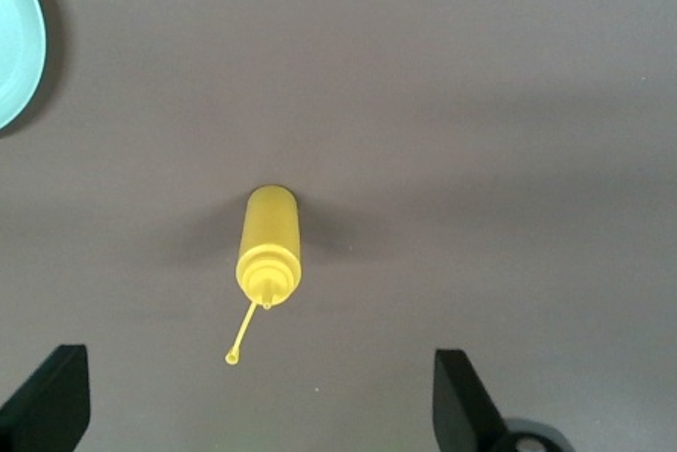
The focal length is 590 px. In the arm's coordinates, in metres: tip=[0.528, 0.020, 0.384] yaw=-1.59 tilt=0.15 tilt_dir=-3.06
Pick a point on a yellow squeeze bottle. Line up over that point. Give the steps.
Yellow squeeze bottle: pixel (266, 244)
Where the gripper would land: (281, 102)
Gap right in the picture ≈ -0.011 m
Gap up in the picture ≈ -0.080 m
Picture right, in the arm's axes = (cos(yaw), sin(yaw)) = (cos(-1.59), sin(-1.59)) = (-0.019, -1.000)
Picture up, in the arm's axes = (-sin(yaw), cos(yaw)) = (1.000, -0.019)
Move = gap right × picture right + gap up × picture up = -0.011 × (-0.019, -1.000) + (-0.080) × (1.000, -0.019) = (-0.080, 0.013) m
New position = tip + move = (0.528, 0.020) + (-0.080, 0.013) = (0.448, 0.033) m
Length of the move = √((-0.080)² + 0.013²) = 0.081 m
Lined up before moving (within 0.02 m)? 0.081 ≥ 0.02, so no
